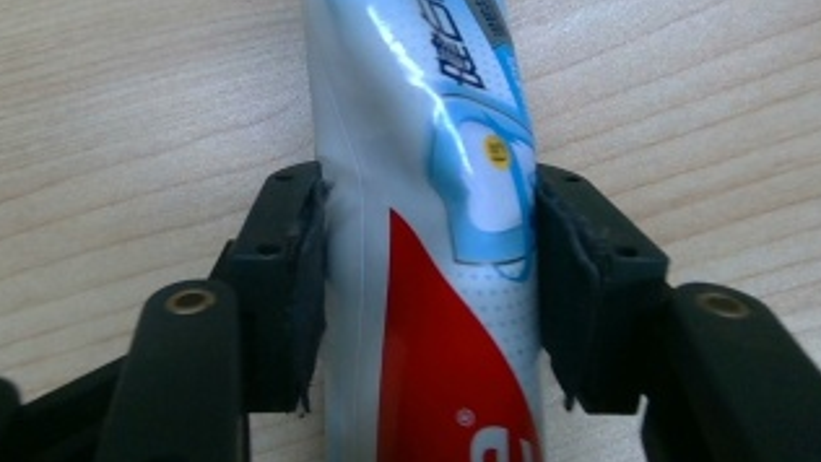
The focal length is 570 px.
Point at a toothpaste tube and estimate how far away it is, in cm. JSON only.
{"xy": [424, 144], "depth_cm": 8.6}
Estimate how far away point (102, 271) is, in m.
0.13
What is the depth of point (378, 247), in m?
0.08
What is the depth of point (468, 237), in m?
0.08
